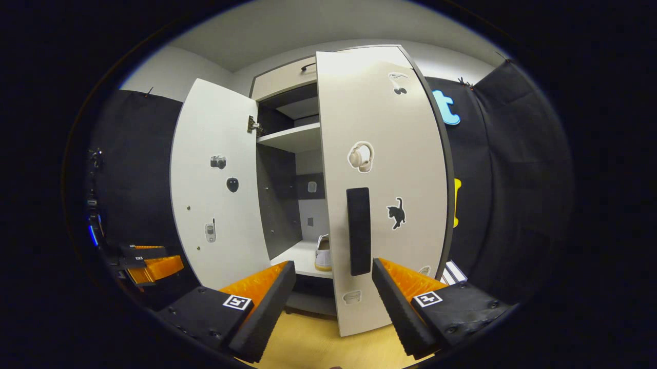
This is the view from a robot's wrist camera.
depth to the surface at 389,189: 28.0 centimeters
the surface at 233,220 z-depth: 33.8 centimeters
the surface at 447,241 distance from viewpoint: 28.3 centimeters
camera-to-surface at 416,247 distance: 28.6 centimeters
